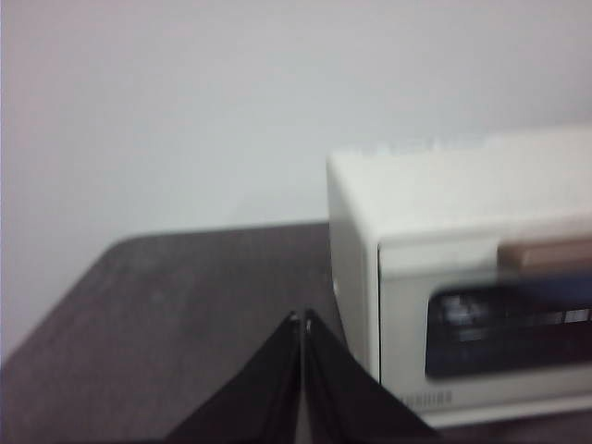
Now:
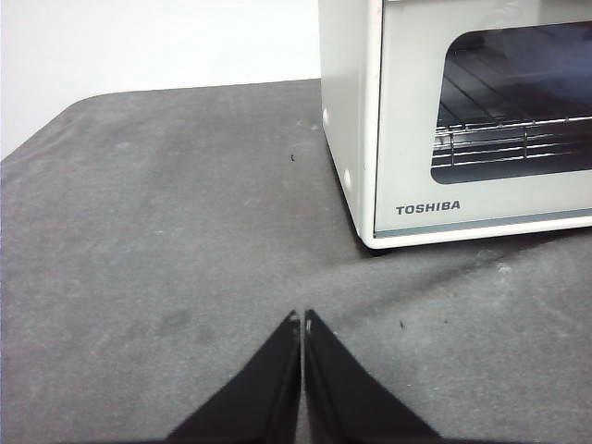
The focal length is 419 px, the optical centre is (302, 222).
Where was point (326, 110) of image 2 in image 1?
[336, 281]
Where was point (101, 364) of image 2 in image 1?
out of view
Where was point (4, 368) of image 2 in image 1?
out of view
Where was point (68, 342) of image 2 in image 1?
out of view
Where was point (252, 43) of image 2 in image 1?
[270, 194]
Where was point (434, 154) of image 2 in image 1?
[426, 357]
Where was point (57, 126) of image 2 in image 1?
[98, 271]
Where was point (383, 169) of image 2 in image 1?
[386, 370]
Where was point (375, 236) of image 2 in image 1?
hidden
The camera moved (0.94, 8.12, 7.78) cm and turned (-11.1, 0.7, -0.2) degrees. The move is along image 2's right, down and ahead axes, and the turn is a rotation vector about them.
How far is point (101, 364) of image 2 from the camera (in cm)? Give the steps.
Same point in image 1: out of view, so can't triangulate
Estimated depth ~ 24.8 cm
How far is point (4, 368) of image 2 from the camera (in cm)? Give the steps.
Same point in image 1: out of view, so can't triangulate
Estimated depth ~ 24.9 cm
